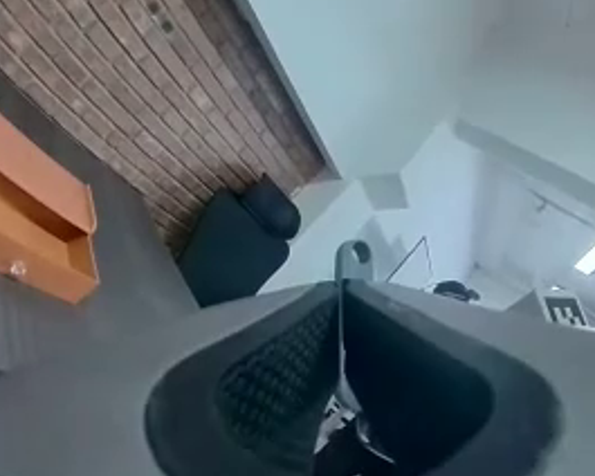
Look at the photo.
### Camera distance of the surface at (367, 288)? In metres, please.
0.11m or so.

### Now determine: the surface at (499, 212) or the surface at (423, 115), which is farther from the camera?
My answer is the surface at (499, 212).

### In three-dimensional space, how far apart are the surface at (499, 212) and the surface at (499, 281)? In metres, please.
My estimate is 2.32m.

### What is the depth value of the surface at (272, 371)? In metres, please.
The depth is 0.09m.

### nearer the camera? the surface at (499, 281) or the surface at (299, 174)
It's the surface at (299, 174).

